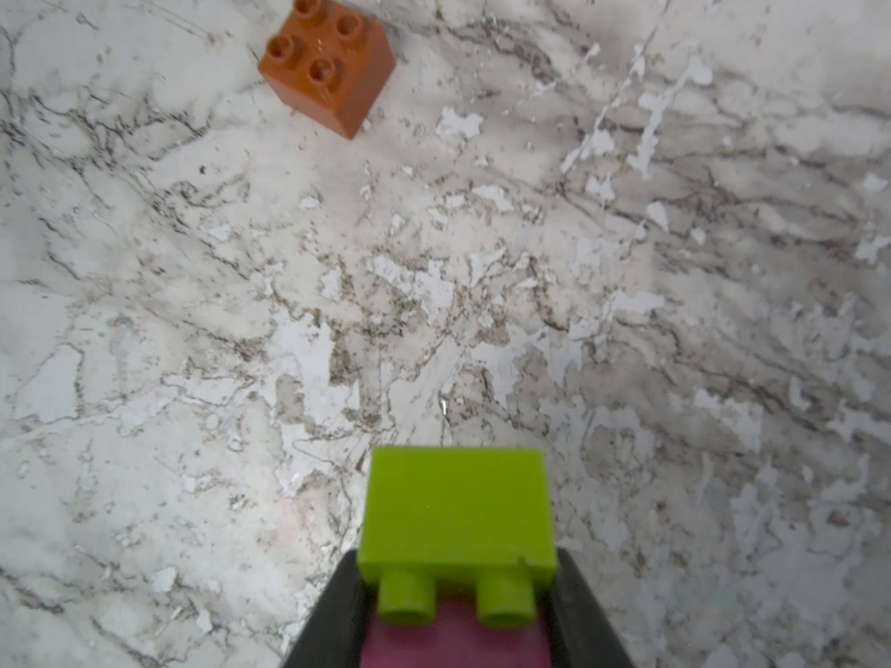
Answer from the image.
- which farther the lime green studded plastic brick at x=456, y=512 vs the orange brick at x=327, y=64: the orange brick
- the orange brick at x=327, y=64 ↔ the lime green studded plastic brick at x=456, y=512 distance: 13.2 centimetres
